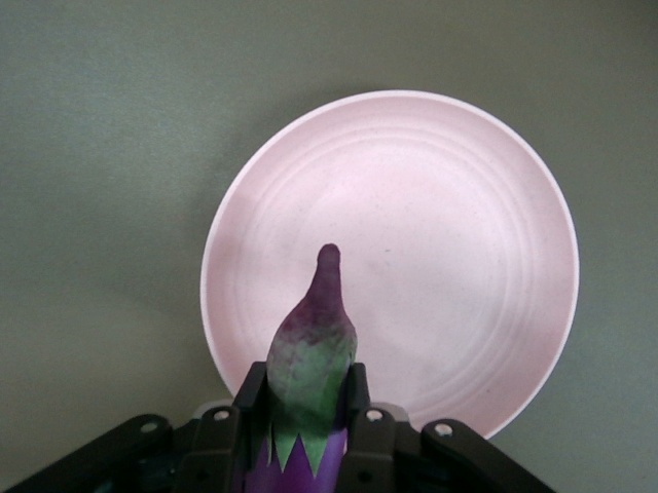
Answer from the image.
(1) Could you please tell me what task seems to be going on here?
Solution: Placing an eggplant on a plate
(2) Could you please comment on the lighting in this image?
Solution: The lighting is soft and somewhat dim, with darker areas toward the edges of the picture.
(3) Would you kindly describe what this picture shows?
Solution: A black gripper holds a purple eggplant with a green and purple cap over a round pale pink plate on a plain grey-green surface.
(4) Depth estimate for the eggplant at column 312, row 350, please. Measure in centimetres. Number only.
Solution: 14
